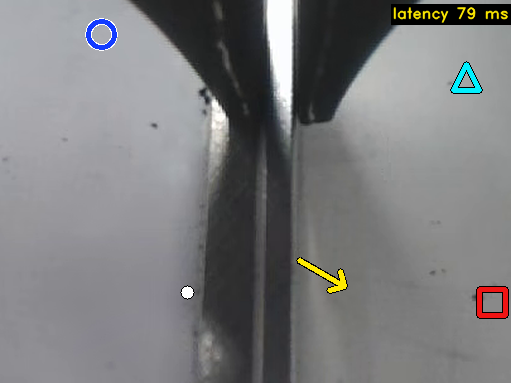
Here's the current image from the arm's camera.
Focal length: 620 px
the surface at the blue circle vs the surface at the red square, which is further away The surface at the blue circle.
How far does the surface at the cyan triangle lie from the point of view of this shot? About 12.0 centimetres.
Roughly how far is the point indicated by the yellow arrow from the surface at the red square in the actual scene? About 2.5 centimetres.
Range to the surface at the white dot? About 10.7 centimetres.
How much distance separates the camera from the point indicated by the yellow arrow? About 10.5 centimetres.
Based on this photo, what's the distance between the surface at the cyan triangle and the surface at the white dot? About 6.7 centimetres.
